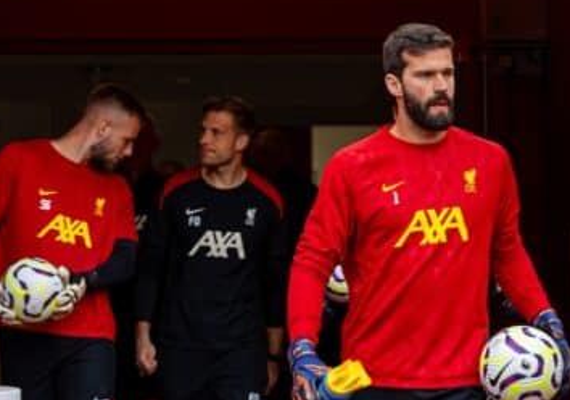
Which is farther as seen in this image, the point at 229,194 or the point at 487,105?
the point at 487,105

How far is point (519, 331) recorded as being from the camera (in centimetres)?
1267

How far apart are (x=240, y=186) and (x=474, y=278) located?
15.8 feet

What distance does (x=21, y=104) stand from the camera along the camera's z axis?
28.1m

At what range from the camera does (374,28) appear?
21.4 meters

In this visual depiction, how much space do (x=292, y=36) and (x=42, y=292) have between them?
20.1ft

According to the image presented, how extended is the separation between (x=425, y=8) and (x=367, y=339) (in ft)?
29.0

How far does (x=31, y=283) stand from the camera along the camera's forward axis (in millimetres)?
15375

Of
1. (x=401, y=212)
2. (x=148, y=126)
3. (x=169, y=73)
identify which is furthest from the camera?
(x=169, y=73)

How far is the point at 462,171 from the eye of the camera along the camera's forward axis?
42.2ft

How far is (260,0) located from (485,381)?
899 centimetres

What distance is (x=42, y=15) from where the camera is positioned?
21.1 meters

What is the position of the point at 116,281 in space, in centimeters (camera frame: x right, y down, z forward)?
(-65, 32, 1612)

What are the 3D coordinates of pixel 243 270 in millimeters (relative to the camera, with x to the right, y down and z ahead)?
(-172, 294, 17378)

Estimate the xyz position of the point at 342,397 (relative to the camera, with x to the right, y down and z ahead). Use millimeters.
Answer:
(173, 596, 12517)

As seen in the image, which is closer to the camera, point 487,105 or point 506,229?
point 506,229

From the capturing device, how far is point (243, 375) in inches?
679

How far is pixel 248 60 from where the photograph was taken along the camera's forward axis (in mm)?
27546

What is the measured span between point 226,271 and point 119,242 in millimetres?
1057

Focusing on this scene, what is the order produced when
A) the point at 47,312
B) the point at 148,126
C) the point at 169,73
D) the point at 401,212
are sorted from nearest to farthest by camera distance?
the point at 401,212 → the point at 47,312 → the point at 148,126 → the point at 169,73

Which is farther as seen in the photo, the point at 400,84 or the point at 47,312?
the point at 47,312

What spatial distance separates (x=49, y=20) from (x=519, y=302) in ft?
27.2

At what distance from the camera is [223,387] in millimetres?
17301
